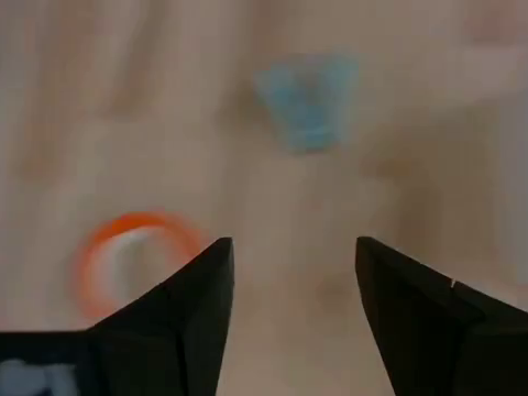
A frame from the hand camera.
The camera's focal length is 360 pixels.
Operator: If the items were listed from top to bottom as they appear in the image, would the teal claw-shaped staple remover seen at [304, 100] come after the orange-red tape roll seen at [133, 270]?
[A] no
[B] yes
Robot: [A] no
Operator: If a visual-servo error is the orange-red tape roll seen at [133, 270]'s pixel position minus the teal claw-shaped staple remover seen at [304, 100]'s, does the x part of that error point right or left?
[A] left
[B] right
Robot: [A] left
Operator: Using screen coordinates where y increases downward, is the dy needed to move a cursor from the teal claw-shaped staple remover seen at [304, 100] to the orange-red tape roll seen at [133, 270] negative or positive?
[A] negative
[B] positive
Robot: [B] positive
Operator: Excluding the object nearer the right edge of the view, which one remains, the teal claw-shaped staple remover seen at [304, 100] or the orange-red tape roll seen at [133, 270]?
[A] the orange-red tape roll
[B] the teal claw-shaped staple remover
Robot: [A] the orange-red tape roll
